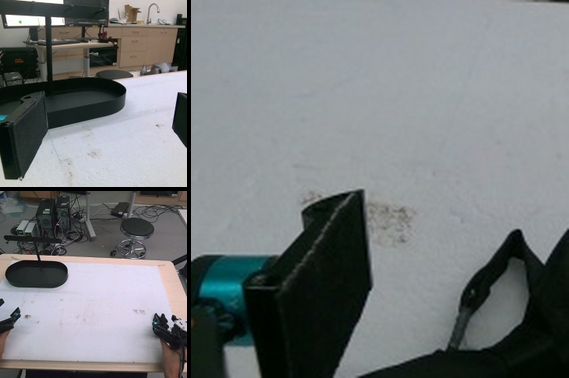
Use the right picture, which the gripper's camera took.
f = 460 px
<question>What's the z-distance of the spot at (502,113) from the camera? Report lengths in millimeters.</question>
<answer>roughly 247 mm</answer>
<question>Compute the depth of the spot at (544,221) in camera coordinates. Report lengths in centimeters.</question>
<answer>roughly 17.9 cm</answer>
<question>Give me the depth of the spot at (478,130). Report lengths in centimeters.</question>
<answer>roughly 23.7 cm</answer>
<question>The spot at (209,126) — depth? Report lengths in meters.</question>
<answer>roughly 0.269 m</answer>
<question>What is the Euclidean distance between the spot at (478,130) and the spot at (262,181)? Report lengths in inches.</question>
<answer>roughly 4.2 in</answer>
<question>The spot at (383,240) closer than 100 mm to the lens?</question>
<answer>no</answer>
